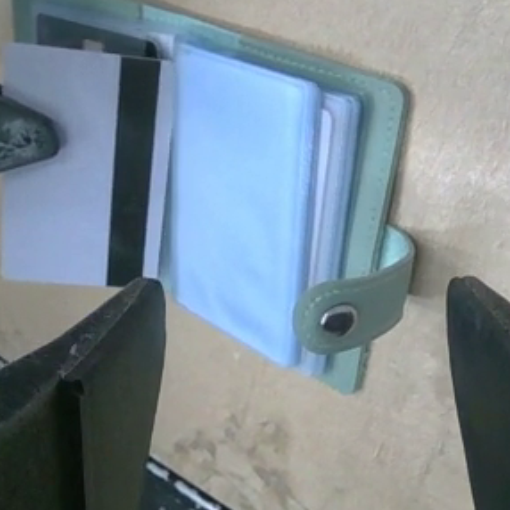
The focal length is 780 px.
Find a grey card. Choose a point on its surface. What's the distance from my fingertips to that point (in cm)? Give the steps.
Where the fingertips would meet: pixel (303, 292), depth ≈ 15.0 cm
Grey card: pixel (77, 189), depth ≈ 25.6 cm
Forward = object depth − fingertip depth = 25.6 − 15.0 = 10.6 cm
Right of the fingertips ≈ -7.6 cm
Down from the fingertips ≈ -2.3 cm
Total distance = √(forward² + right² + down²) = √(10.6² + (-7.6)² + (-2.3)²) = 13.2 cm
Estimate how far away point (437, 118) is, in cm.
20.2
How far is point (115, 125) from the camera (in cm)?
25.0
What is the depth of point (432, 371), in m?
0.227
